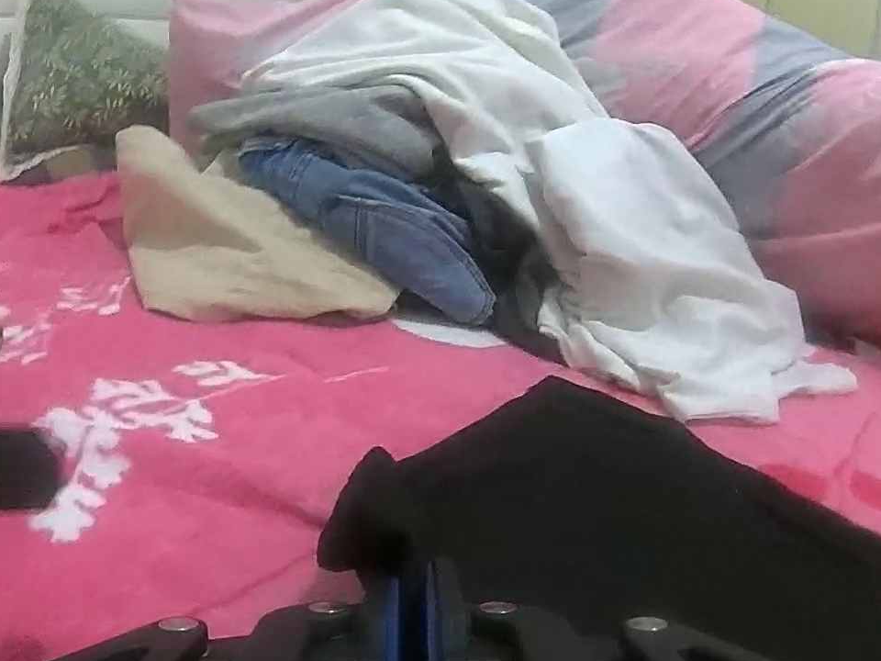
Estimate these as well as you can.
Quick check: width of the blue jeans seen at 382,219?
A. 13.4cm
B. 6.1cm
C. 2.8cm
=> B
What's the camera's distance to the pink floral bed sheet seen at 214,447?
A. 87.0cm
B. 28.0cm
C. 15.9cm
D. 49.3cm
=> B
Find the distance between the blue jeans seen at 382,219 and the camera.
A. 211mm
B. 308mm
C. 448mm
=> C
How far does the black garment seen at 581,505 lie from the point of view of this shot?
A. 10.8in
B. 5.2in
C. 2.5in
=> A
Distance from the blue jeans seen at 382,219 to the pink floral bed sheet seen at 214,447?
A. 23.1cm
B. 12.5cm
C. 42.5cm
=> A
